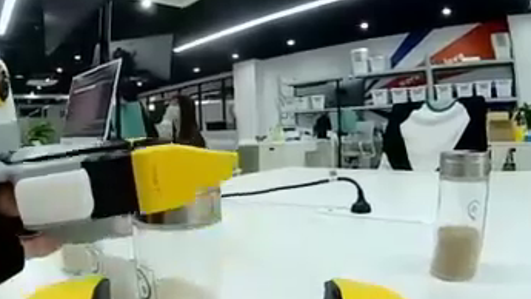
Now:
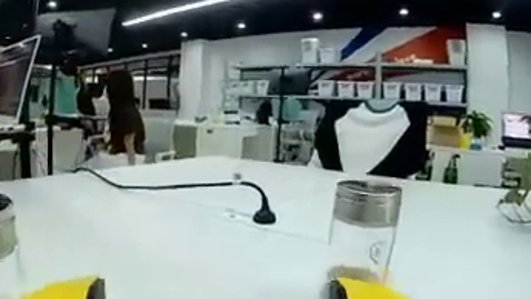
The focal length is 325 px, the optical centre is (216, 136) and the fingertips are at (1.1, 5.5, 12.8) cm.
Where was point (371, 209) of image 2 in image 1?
[468, 167]
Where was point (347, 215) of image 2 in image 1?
[450, 173]
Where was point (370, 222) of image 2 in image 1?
[468, 178]
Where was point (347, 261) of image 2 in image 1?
[450, 220]
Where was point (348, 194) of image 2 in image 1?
[453, 158]
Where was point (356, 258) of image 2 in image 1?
[456, 217]
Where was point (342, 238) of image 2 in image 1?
[445, 198]
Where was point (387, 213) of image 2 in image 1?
[481, 168]
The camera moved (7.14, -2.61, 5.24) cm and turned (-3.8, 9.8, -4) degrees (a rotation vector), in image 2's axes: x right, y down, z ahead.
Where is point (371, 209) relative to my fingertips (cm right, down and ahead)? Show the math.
In image 1: (468, 167)
Lens distortion: too large to triangulate
Depth by eye ≈ 20.6 cm
Right of the camera ≈ 10.9 cm
Down from the camera ≈ 5.2 cm
Offset = (right, down, depth) - fingertips = (10.9, 5.2, 20.6) - (1.1, 5.5, 12.8) = (9.8, -0.3, 7.8) cm
Between the fingers? no
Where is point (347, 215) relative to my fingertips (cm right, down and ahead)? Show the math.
In image 1: (450, 173)
Lens distortion: too large to triangulate
Depth by eye ≈ 21.8 cm
Right of the camera ≈ 9.5 cm
Down from the camera ≈ 5.7 cm
Offset = (right, down, depth) - fingertips = (9.5, 5.7, 21.8) - (1.1, 5.5, 12.8) = (8.4, 0.2, 9.0) cm
Between the fingers? no
